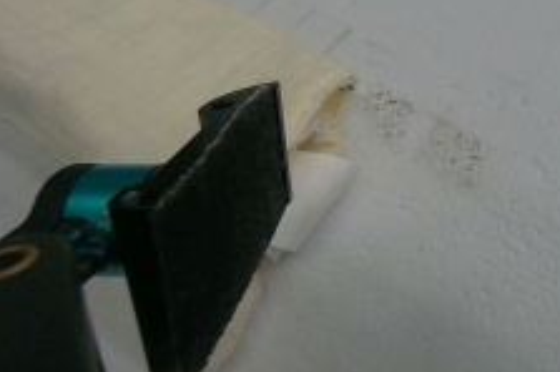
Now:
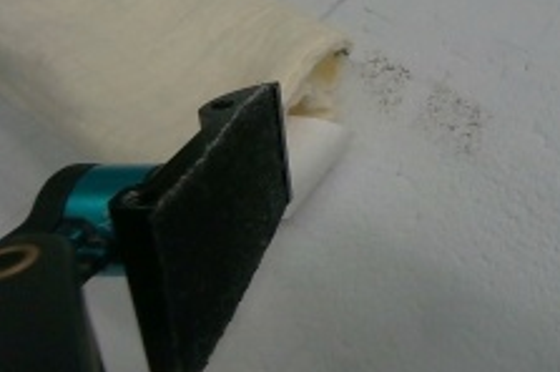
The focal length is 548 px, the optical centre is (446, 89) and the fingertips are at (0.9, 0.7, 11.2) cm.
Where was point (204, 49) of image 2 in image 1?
[215, 85]
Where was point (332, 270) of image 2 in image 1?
[338, 302]
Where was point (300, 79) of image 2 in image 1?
[308, 117]
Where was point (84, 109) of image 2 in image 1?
[102, 145]
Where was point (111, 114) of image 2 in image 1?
[129, 150]
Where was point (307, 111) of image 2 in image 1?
[315, 146]
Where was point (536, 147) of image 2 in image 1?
[534, 180]
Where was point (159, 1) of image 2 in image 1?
[171, 36]
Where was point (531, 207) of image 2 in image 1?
[529, 240]
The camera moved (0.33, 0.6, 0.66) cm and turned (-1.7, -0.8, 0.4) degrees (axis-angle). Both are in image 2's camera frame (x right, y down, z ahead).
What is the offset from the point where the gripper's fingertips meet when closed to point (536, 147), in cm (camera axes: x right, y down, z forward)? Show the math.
Match in image 1: (534, 180)
Lens distortion: small
With the camera's turn undone = (534, 180) rotated by (1.7, 0.8, -0.4) degrees = (542, 163)
Disparity in y = 163 − 147 = 16 px
Pixels from centre = 163 − 89 = 74 px
Depth = (focal length × move down − pixels from centre × move ahead) / disparity = (548 × 0.6 − 74 × 0.66) / 16 = (328.8 − 48.84) / 16 = 279.96 / 16 = 17.5 cm
Right of the camera = (x − centre x) × depth / focal length = (536 − 446) × 17.5 / 548 = 2.9 cm
Down from the camera = (y − centre y) × depth / focal length = (147 − 89) × 17.5 / 548 = 1.9 cm
From the fingertips = (right, down, depth) − fingertips = (2.9, 1.9, 17.5) − (0.9, 0.7, 11.2) = (2.0, 1.2, 6.3) cm
Between the fingers? no
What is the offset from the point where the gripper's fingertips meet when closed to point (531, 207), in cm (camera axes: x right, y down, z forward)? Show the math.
Match in image 1: (529, 240)
Lens distortion: small
With the camera's turn undone = (529, 240) rotated by (1.7, 0.8, -0.4) degrees = (537, 222)
Disparity in y = 222 − 207 = 15 px
Pixels from centre = 222 − 89 = 133 px
Depth = (focal length × move down − pixels from centre × move ahead) / disparity = (548 × 0.6 − 133 × 0.66) / 15 = (328.8 − 87.78) / 15 = 241.02 / 15 = 16.1 cm
Right of the camera = (x − centre x) × depth / focal length = (531 − 446) × 16.1 / 548 = 2.5 cm
Down from the camera = (y − centre y) × depth / focal length = (207 − 89) × 16.1 / 548 = 3.5 cm
From the fingertips = (right, down, depth) − fingertips = (2.5, 3.5, 16.1) − (0.9, 0.7, 11.2) = (1.6, 2.8, 4.9) cm
Between the fingers? no
